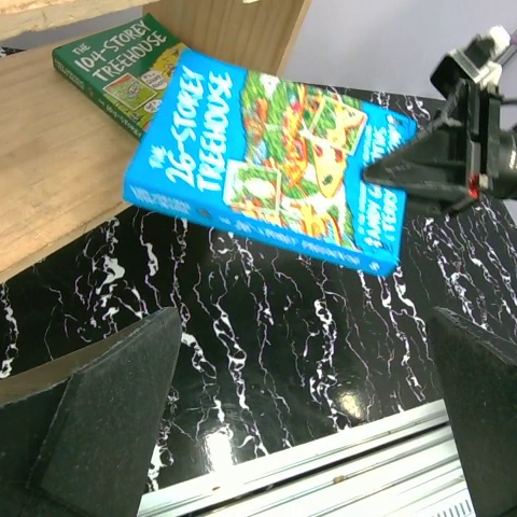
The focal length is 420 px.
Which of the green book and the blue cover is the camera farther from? The green book.
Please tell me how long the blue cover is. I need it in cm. 19.5 cm.
